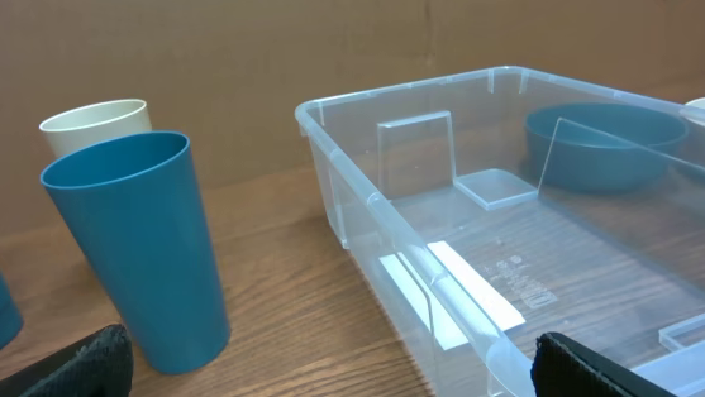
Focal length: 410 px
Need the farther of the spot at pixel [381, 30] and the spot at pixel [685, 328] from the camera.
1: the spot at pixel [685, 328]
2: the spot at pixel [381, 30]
2: the spot at pixel [381, 30]

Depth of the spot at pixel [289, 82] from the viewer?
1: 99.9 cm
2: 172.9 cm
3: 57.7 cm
3: 57.7 cm

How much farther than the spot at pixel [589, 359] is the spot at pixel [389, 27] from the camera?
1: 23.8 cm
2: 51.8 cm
2: 51.8 cm

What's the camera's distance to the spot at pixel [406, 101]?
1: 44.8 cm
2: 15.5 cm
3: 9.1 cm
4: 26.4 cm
1: 44.8 cm

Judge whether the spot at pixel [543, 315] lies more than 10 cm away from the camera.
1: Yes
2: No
1: Yes

